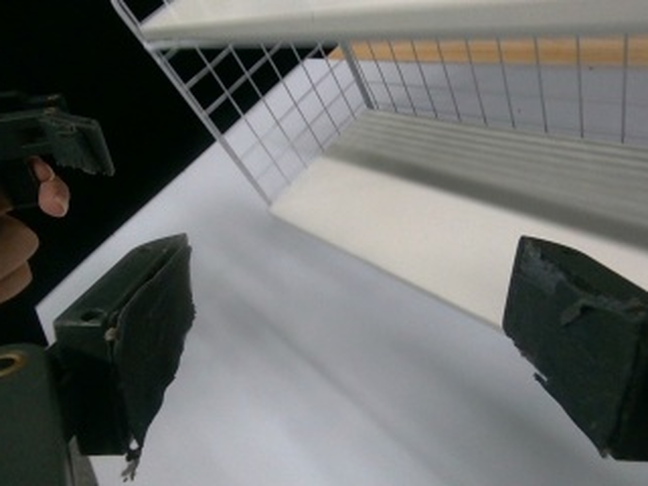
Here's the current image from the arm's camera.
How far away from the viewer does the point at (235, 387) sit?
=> 319mm.
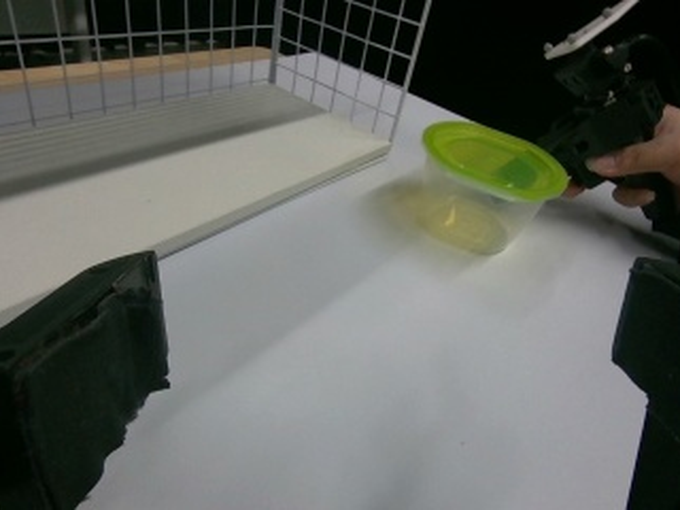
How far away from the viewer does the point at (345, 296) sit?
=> 268mm.
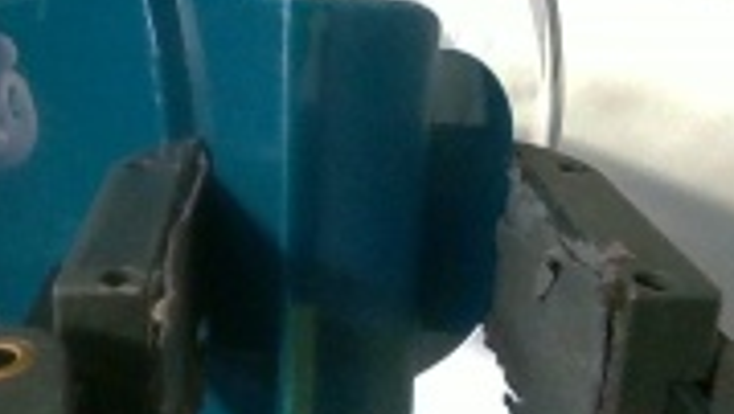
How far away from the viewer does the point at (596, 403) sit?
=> 78mm.
